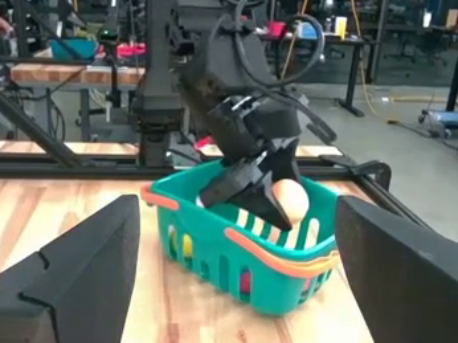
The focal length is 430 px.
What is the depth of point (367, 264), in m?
0.091
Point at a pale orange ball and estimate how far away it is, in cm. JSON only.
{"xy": [291, 195], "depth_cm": 48.6}
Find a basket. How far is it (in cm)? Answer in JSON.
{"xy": [261, 268], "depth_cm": 42.0}
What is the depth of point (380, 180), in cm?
78.2
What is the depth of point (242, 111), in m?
0.467
